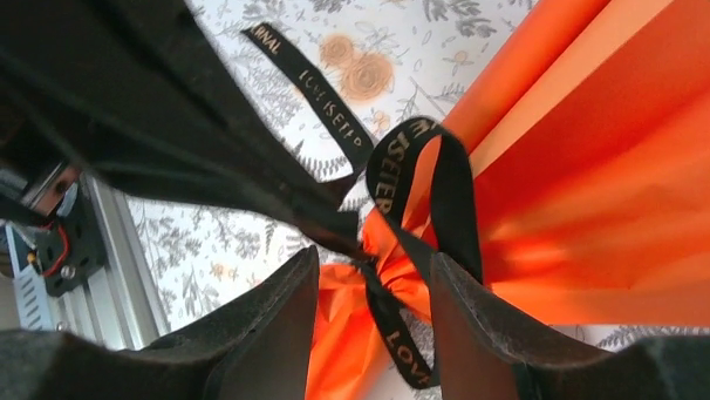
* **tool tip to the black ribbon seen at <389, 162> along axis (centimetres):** 7.7
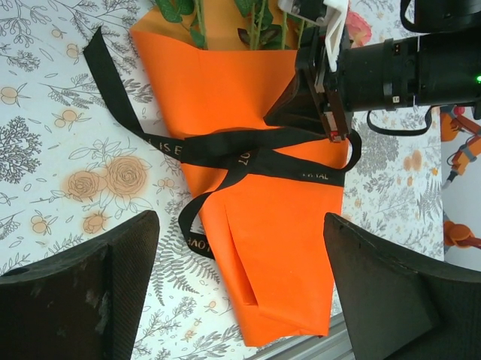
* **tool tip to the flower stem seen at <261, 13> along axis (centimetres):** 32.3
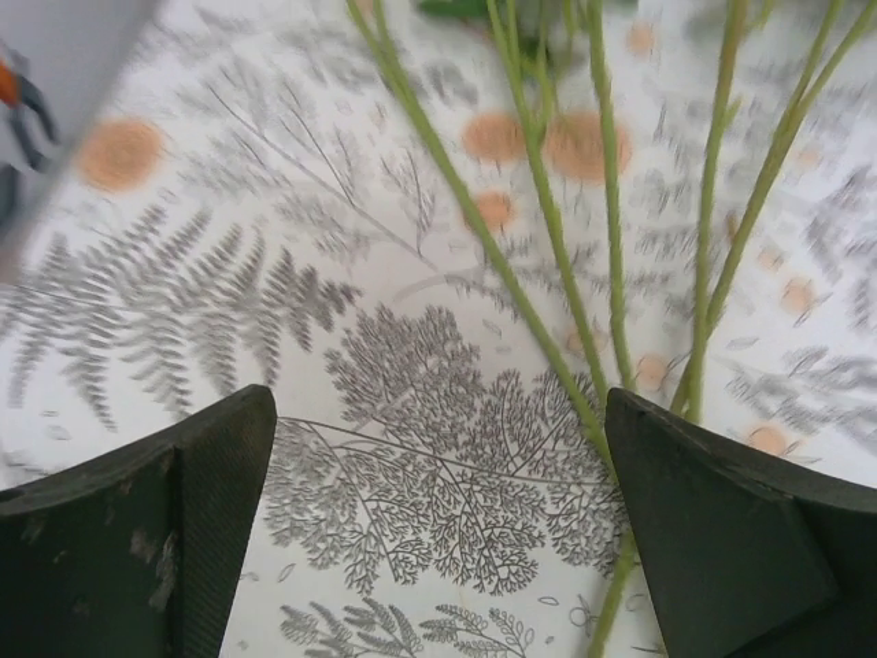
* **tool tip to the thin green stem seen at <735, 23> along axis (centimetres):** 19.1
